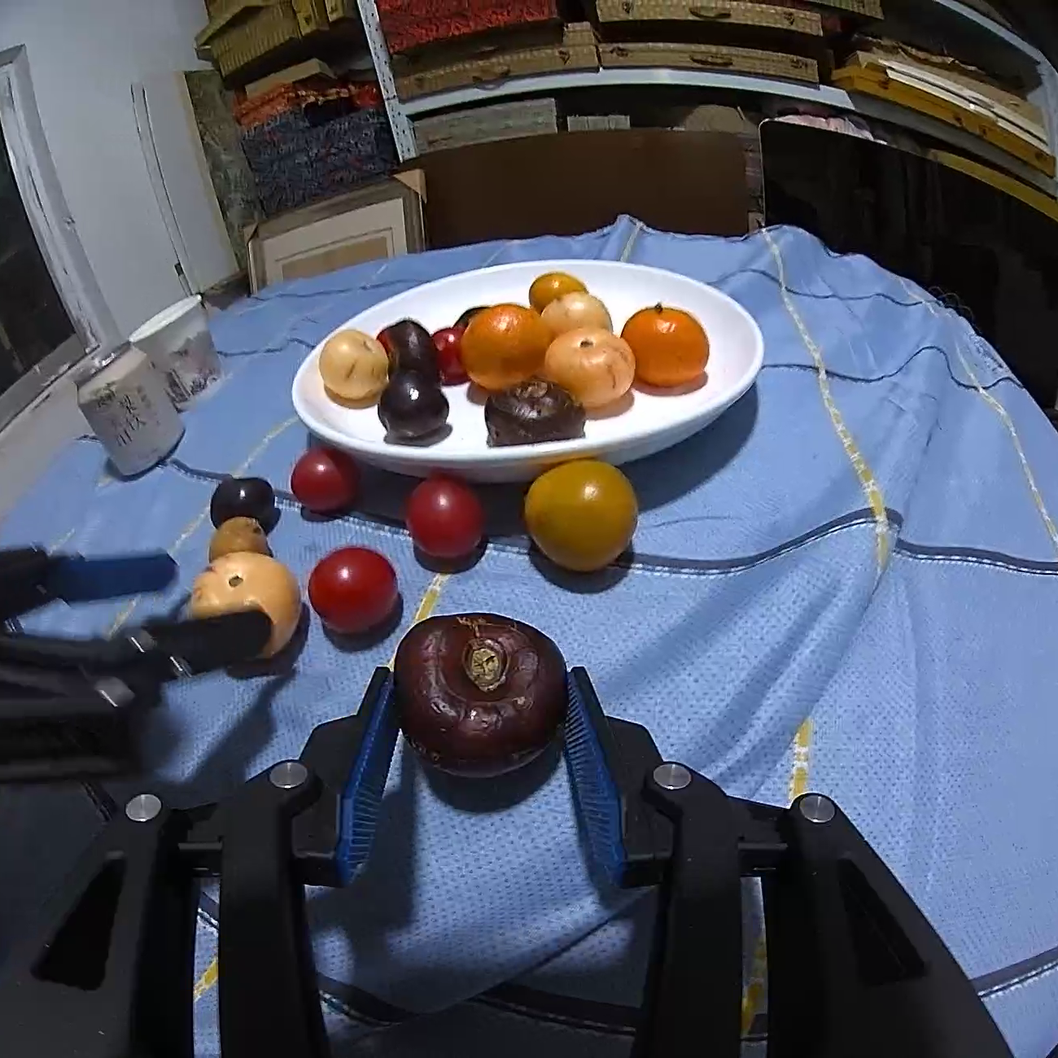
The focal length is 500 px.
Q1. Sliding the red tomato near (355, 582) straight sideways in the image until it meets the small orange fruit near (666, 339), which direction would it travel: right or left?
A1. right

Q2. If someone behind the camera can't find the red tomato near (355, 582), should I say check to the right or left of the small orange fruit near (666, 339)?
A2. left

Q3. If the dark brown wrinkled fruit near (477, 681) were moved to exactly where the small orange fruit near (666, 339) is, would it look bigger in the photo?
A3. no

